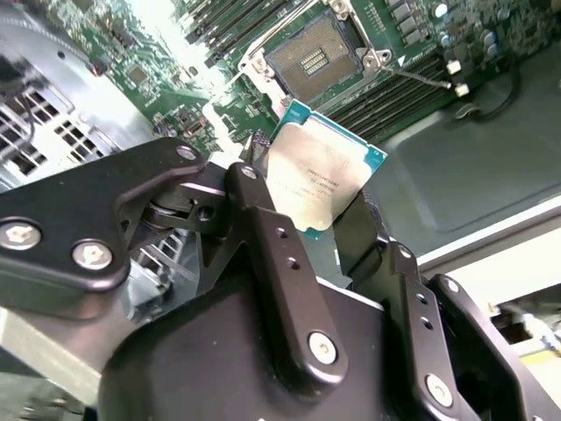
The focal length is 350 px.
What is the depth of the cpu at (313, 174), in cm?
15.4
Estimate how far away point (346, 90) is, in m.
0.278
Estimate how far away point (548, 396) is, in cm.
8.7
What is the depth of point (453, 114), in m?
0.279
